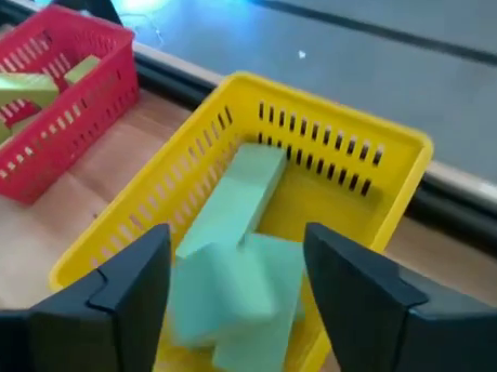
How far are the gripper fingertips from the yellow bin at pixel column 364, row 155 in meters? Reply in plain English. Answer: From the fingertips, the distance to the yellow bin at pixel column 364, row 155 comes to 0.109 m.
